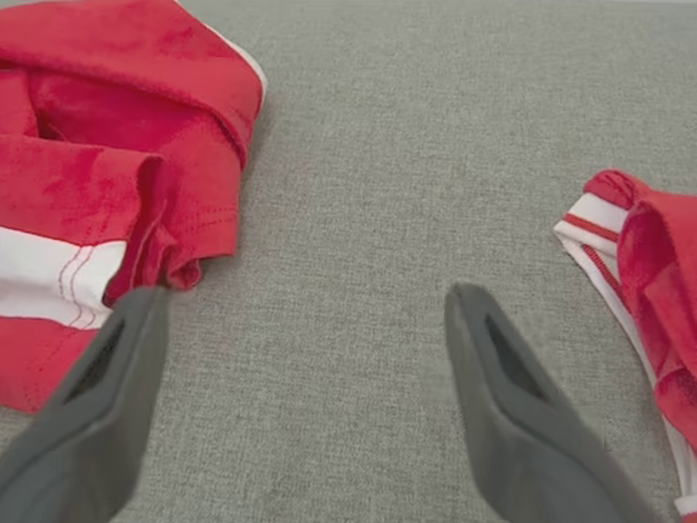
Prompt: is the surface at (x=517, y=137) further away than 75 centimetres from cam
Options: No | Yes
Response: No

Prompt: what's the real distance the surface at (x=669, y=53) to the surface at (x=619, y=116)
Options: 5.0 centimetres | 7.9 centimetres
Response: 7.9 centimetres

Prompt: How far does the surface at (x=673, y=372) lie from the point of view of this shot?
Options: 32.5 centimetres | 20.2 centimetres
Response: 20.2 centimetres

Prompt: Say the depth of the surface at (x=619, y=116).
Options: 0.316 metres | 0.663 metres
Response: 0.316 metres

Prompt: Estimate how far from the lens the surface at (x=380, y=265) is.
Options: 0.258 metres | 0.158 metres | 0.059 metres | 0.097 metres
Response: 0.258 metres

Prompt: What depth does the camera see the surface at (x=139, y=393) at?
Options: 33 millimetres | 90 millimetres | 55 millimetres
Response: 90 millimetres

